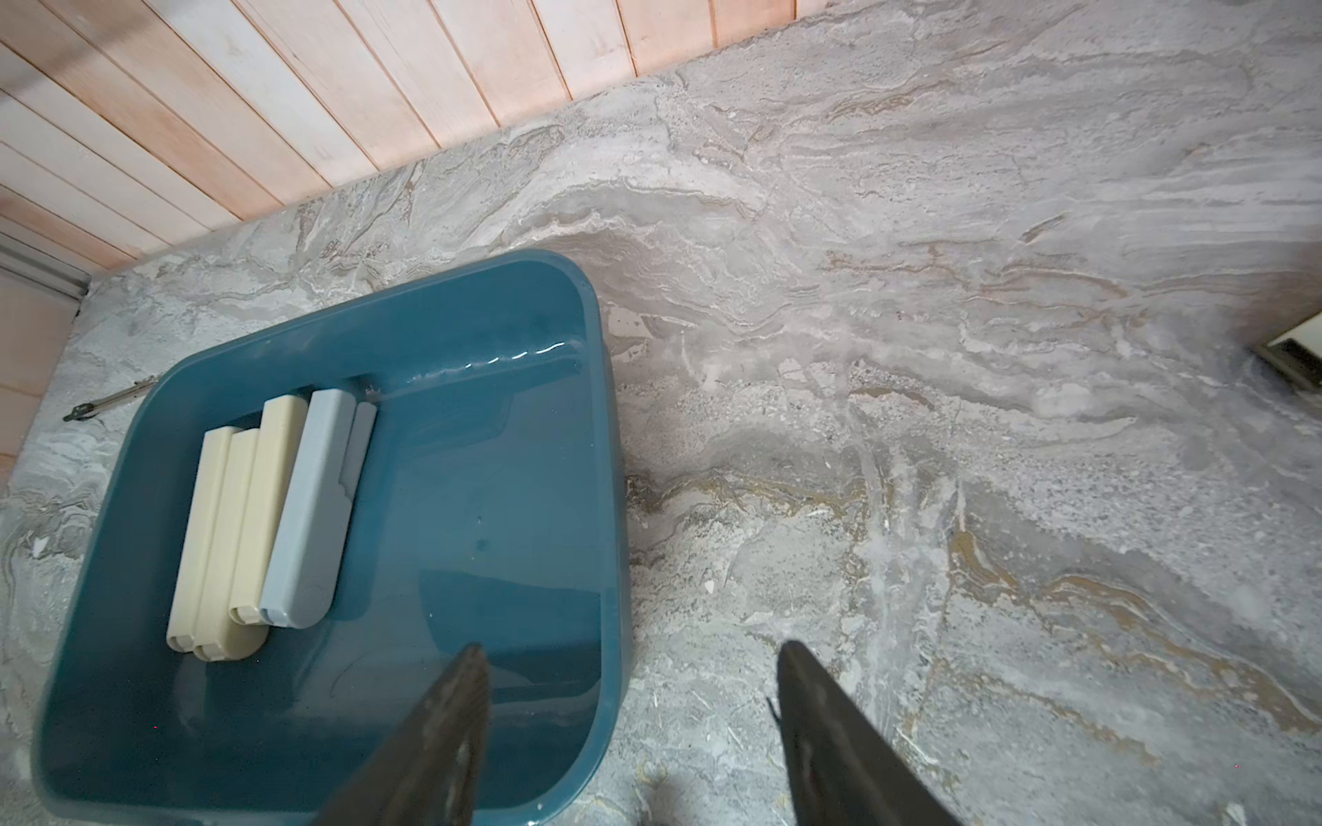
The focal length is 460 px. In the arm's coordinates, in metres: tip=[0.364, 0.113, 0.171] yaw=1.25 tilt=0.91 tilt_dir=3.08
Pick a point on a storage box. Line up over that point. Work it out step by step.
Storage box: pixel (486, 544)
Spot straight below the gripper: (736, 640)
Gap right in the picture ≈ -0.149 m
Gap up in the picture ≈ 0.048 m
Picture right, in the arm's axes = (cos(yaw), sin(yaw)) = (cos(1.25), sin(1.25)) = (0.315, 0.949)
Picture up, in the arm's axes = (-sin(yaw), cos(yaw)) = (-0.949, 0.315)
Move = gap right × picture right + gap up × picture up = -0.149 × (0.315, 0.949) + 0.048 × (-0.949, 0.315) = (-0.092, -0.126) m
Goal = tip + move = (0.364, 0.113) + (-0.092, -0.126) = (0.272, -0.013) m
Length of the move = √((-0.092)² + (-0.126)²) = 0.156 m
Lined up to begin with (within 0.02 m)? 0.156 ≥ 0.02, so no
